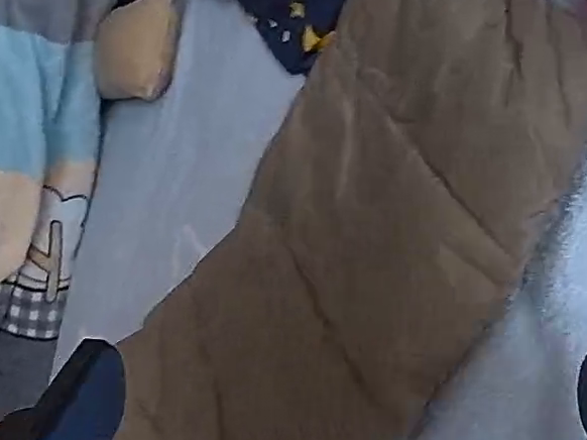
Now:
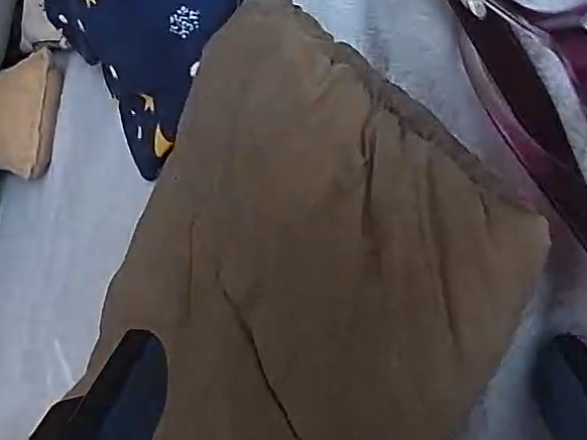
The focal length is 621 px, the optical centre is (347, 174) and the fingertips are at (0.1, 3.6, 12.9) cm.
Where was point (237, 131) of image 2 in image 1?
[405, 6]
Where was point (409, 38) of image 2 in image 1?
out of view
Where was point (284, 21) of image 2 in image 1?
out of view
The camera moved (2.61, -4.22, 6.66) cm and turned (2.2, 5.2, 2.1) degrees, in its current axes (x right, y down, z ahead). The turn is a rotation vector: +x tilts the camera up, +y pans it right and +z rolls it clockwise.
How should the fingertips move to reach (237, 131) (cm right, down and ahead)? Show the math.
Match in image 1: (405, 6)
Lens distortion: small
Corrected for the turn = (405, 6) rotated by (-2.2, -5.2, -2.1) degrees = (343, 31)
Disparity in x = 343 - 237 = 106 px
Pixels from centre = 343 - 347 = -4 px
Depth = (focal length * move right - pixels from centre * move ahead) / disparity = (621 * 2.61 - (-4) * 6.66) / 106 = (1620.81 - (-26.64)) / 106 = 1647.45 / 106 = 15.5 cm
Right of the camera = (x - centre x) * depth / focal length = (237 - 347) * 15.5 / 621 = -2.7 cm
Down from the camera = (y - centre y) * depth / focal length = (131 - 174) * 15.5 / 621 = -1.1 cm
Offset = (right, down, depth) - fingertips = (-2.7, -1.1, 15.5) - (0.1, 3.6, 12.9) = (-2.8, -4.7, 2.6) cm
Would the fingertips close on that exact spot? no
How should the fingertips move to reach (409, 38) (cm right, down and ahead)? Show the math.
Match in image 1: out of view, so can't triangulate
Depth by eye ~ 15.7 cm
Right of the camera = (x - centre x) * depth / focal length = (409 - 347) * 15.7 / 621 = 1.6 cm
Down from the camera = (y - centre y) * depth / focal length = (38 - 174) * 15.7 / 621 = -3.4 cm
Offset = (right, down, depth) - fingertips = (1.6, -3.4, 15.7) - (0.1, 3.6, 12.9) = (1.5, -7.0, 2.8) cm
Would the fingertips close on that exact spot? no
